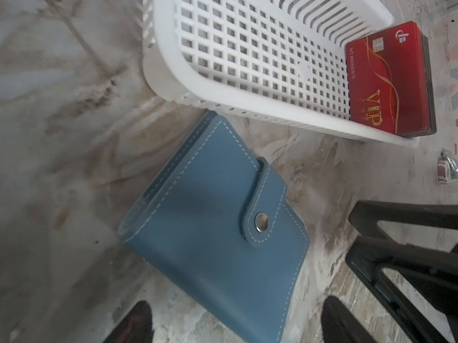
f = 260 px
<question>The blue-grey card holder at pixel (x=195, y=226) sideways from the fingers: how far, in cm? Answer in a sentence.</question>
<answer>In the left-right direction, the blue-grey card holder is displaced from the claw by 1.7 cm left.</answer>
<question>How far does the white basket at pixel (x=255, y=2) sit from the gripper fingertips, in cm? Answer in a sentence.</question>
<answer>The straight-line distance between the gripper tips and the white basket is 17.1 cm.</answer>
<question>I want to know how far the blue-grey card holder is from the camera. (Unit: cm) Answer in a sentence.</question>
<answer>The depth at the blue-grey card holder is 11.5 cm.</answer>
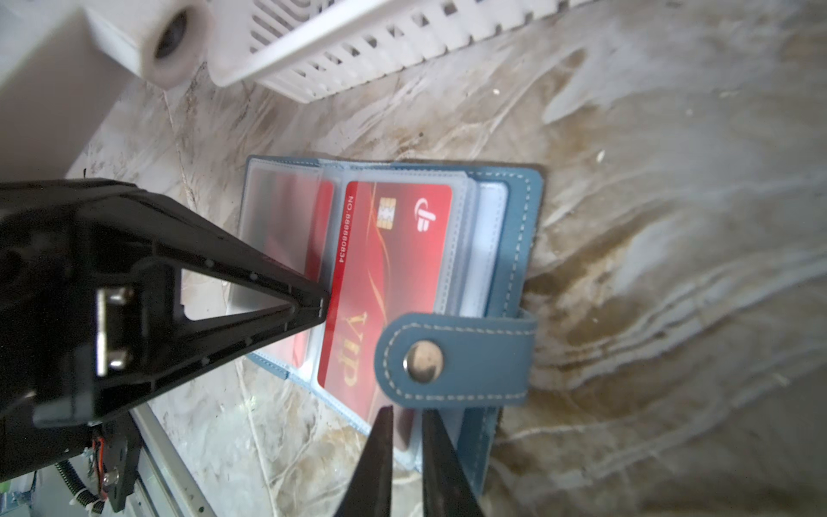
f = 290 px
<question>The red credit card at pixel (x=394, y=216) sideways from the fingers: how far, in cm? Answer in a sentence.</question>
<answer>In the left-right direction, the red credit card at pixel (x=394, y=216) is displaced from the claw by 0.3 cm left.</answer>
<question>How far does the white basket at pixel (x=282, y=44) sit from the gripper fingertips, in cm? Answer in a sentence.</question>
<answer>The straight-line distance between the gripper tips and the white basket is 12.6 cm.</answer>
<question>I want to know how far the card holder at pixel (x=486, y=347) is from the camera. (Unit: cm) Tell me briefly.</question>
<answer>The depth at the card holder is 7.4 cm.</answer>
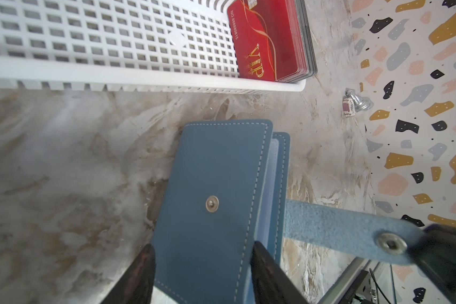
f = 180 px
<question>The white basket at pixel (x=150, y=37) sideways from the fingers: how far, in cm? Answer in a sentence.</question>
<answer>In the left-right direction, the white basket is displaced from the claw by 3.8 cm left.</answer>
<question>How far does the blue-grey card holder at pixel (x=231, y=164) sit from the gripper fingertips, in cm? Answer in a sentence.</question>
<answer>The straight-line distance between the gripper tips and the blue-grey card holder is 4.9 cm.</answer>
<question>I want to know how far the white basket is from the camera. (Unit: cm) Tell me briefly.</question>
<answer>The depth at the white basket is 14.0 cm.</answer>
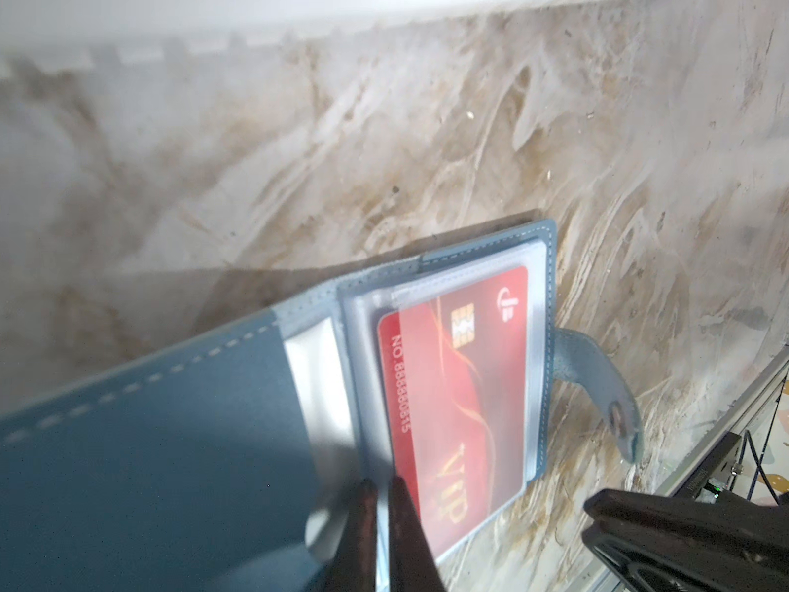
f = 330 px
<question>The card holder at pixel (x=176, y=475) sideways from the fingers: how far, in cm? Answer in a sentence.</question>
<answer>In the left-right direction, the card holder is displaced from the claw by 3.8 cm left.</answer>
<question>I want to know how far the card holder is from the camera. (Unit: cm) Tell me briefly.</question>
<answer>The depth at the card holder is 6.3 cm.</answer>
